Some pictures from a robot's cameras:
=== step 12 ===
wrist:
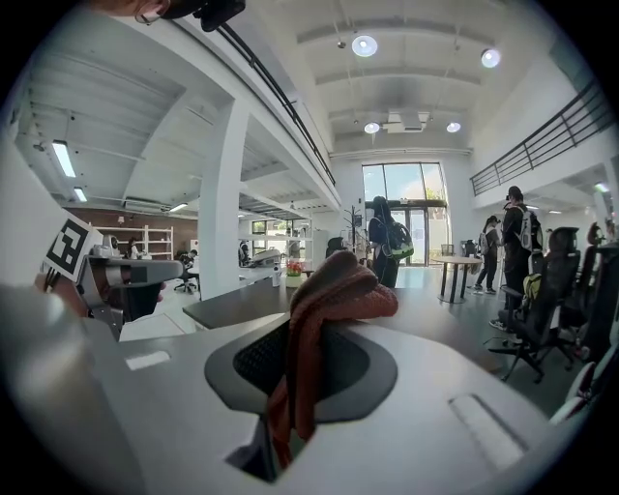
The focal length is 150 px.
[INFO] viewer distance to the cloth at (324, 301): 0.08 meters.
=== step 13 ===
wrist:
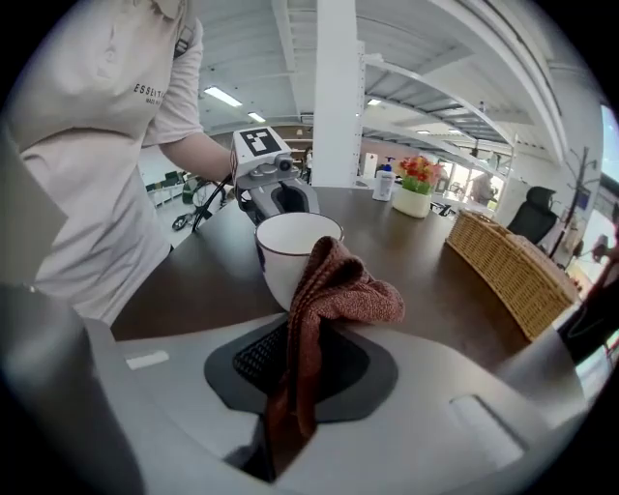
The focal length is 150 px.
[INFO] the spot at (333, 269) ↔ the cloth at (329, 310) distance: 0.03 meters.
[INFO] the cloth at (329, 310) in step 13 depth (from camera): 0.09 meters.
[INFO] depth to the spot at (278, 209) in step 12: 2.18 meters.
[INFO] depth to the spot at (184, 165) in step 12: 2.26 meters.
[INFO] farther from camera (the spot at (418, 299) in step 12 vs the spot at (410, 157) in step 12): The spot at (410, 157) in step 12.
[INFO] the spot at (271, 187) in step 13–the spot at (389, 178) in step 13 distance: 0.48 meters.
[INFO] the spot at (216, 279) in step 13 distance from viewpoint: 0.19 meters.
